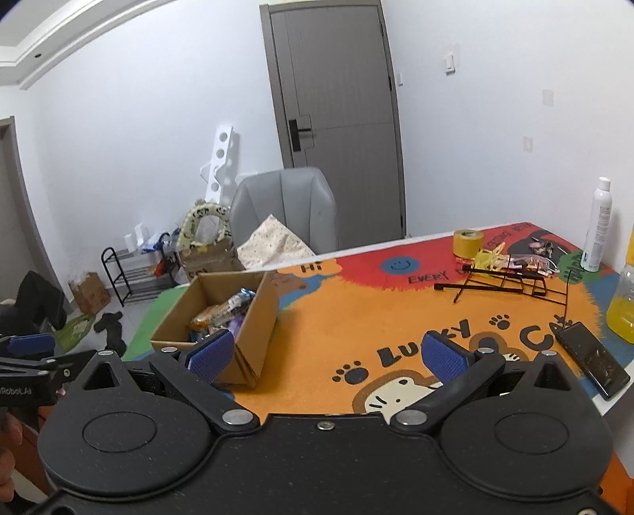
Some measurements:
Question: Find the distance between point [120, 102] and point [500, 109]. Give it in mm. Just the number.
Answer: 2422

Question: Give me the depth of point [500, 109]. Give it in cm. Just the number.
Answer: 87.5

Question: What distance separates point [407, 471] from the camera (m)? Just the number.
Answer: 0.041

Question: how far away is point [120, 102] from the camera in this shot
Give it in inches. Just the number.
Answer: 63.0

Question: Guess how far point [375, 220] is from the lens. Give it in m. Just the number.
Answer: 2.313

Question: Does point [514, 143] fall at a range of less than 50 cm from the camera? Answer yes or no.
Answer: No.

